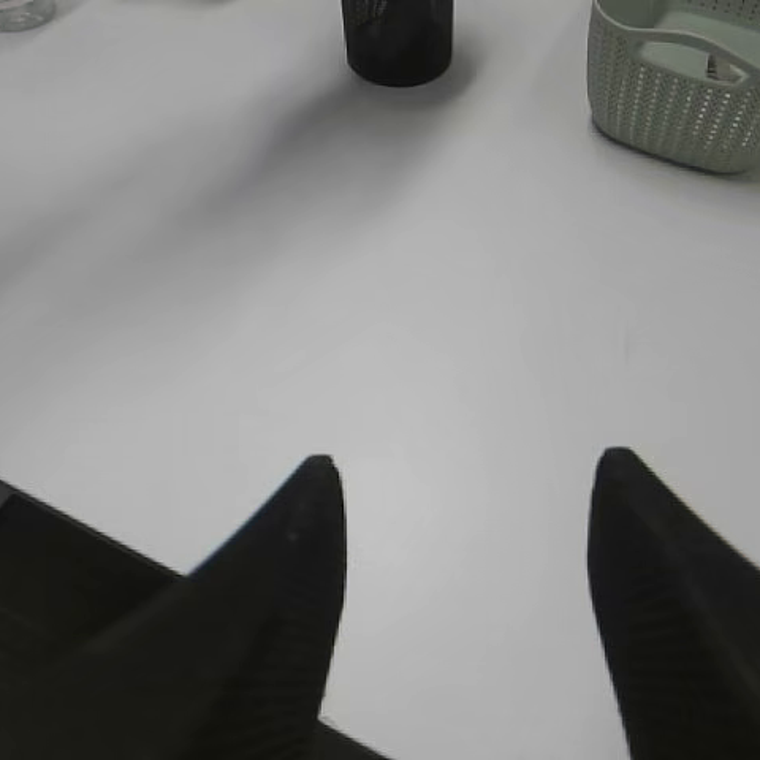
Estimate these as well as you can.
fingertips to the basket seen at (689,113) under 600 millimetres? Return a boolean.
true

